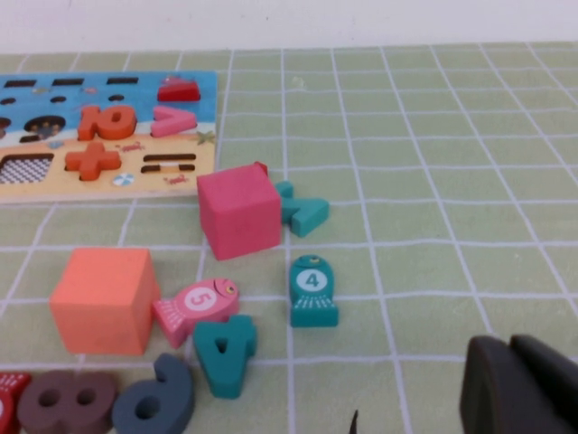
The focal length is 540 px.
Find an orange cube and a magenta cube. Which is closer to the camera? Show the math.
Orange cube: pixel (102, 299), depth: about 23.5 cm
Magenta cube: pixel (239, 214), depth: about 28.8 cm
Compare the depths: 23.5 < 28.8
Answer: orange cube
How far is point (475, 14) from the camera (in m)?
0.55
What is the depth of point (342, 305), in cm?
28.2
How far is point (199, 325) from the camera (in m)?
0.25
